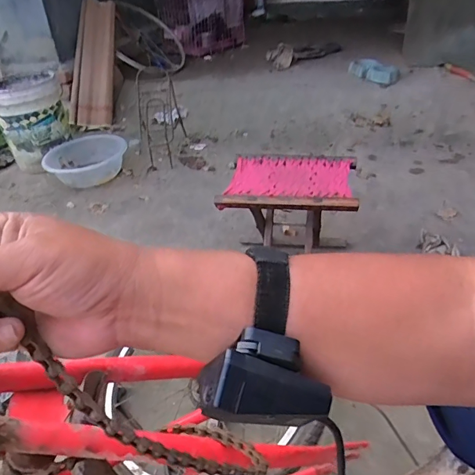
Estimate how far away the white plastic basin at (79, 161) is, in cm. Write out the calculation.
Opposite edges: (41, 166), (127, 143)
Real size ~ 38.1 cm
Apparent size = sqrt((127 - 41)**2 + (166 - 143)**2) = 89 px
Focal length ~ 430 px
Distance = focal length * real size / apparent size = 430 * 38.1 / 89 = 184.1 cm
